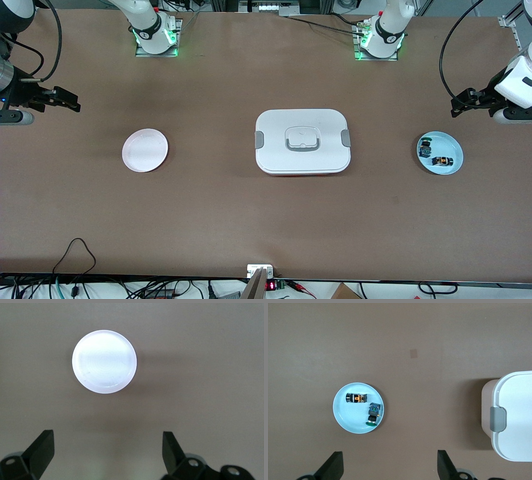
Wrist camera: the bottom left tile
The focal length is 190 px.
- Are the gripper and the pink plate at x=105, y=368 aligned to within 0.02m? Return a boolean.
- False
- If I'm looking through this camera, how far away is the pink plate at x=105, y=368 (meters)?
- 0.556m.
